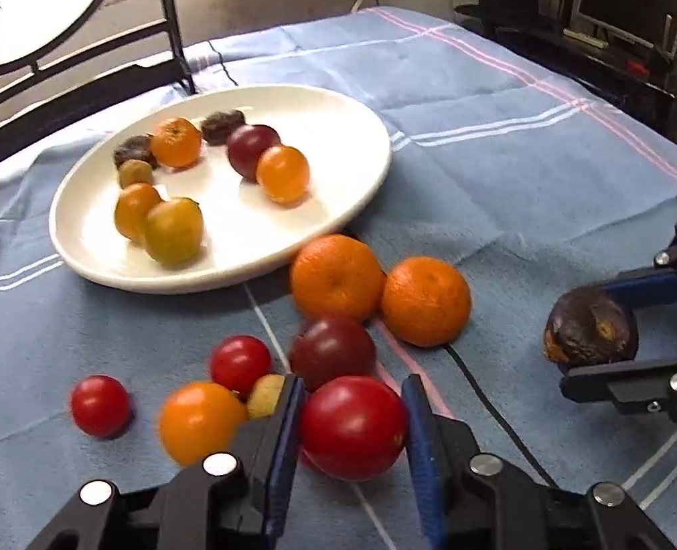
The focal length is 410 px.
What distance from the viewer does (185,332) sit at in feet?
0.69

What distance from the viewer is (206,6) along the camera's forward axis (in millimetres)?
912

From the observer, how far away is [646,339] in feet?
0.61

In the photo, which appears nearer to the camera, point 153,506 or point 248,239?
point 153,506

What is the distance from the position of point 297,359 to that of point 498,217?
174mm

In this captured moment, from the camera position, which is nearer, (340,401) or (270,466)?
(270,466)

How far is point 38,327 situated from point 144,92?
32.0 centimetres

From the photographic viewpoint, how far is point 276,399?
0.16 metres

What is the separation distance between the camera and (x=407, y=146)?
0.33 m

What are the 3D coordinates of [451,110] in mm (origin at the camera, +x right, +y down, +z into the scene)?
(113, -166, 381)

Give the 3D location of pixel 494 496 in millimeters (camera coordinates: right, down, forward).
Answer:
(30, 42, 66)

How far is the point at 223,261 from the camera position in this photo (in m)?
0.24

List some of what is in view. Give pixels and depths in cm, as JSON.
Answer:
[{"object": "dark red plum", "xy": [331, 349], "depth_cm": 16.4}, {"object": "white oval plate", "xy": [343, 140], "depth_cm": 31.4}, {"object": "red tomato", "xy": [353, 427], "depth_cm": 9.8}, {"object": "small orange fruit", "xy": [199, 421], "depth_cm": 14.6}, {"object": "blue striped cloth", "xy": [524, 147], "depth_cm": 32.8}]

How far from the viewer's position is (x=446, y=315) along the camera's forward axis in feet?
0.59

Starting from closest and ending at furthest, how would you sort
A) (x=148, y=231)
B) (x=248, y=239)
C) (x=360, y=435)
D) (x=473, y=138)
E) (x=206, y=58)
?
(x=360, y=435) → (x=148, y=231) → (x=248, y=239) → (x=473, y=138) → (x=206, y=58)

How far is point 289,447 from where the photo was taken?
90 millimetres

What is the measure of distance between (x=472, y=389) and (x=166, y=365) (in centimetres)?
15.3

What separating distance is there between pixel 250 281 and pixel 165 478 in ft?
0.40
